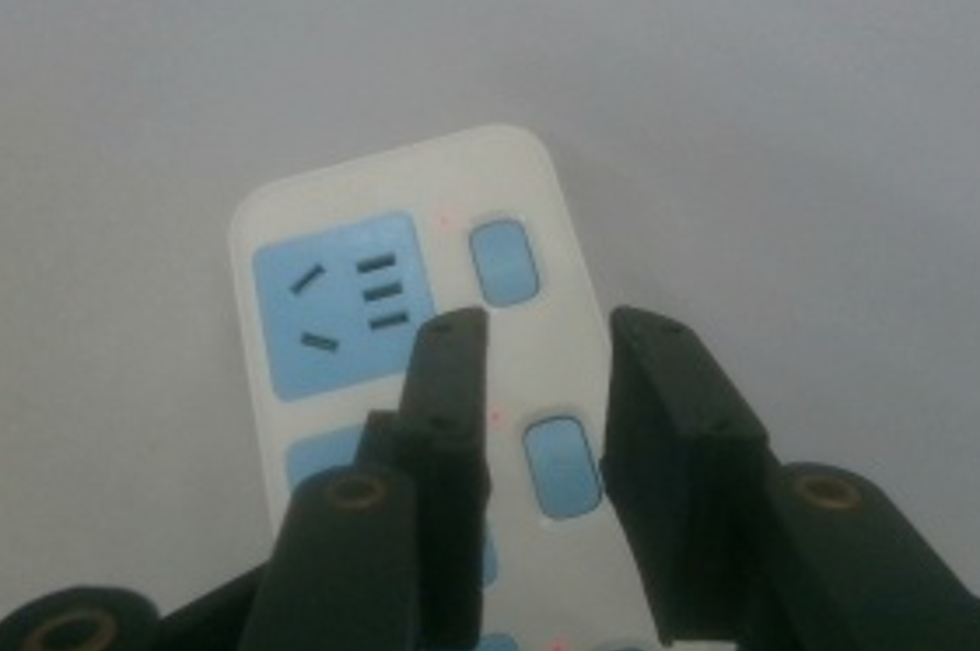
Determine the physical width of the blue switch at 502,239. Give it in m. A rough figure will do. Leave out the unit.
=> 0.01
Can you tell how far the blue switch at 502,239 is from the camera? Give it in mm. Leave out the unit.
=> 156
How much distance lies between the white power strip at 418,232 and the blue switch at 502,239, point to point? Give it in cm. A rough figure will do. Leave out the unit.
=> 2
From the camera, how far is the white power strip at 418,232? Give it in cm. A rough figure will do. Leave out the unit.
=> 16
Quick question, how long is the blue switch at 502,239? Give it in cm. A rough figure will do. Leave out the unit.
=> 2
